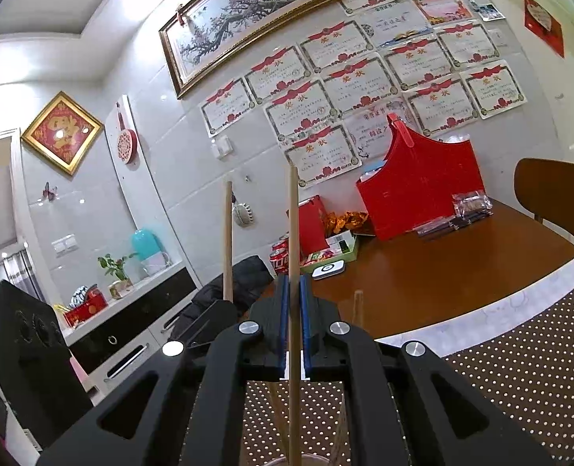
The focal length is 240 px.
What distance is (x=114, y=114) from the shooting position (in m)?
1.247

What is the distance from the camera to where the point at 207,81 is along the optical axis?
39.06 inches

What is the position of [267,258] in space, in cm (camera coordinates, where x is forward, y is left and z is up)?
(118.1, 9.7, -12.2)

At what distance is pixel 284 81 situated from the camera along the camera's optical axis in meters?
0.878

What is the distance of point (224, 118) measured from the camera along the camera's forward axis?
3.367 ft

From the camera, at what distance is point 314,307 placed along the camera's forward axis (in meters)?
0.094

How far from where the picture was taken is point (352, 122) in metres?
0.849

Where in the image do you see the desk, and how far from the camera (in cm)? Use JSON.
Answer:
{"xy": [452, 264], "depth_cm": 43.2}

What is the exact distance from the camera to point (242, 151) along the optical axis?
1050 mm

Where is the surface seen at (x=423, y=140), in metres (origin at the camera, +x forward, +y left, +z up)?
(0.598, -0.401, 0.267)

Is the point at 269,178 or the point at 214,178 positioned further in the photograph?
the point at 214,178

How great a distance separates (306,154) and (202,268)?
0.894 metres

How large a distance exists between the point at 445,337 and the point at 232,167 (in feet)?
3.466

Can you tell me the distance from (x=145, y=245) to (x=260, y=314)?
1.497 m

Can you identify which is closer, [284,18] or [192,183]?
[284,18]

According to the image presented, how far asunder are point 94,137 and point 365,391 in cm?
198.1

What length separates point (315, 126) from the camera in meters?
0.904

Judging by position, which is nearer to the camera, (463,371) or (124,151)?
(463,371)
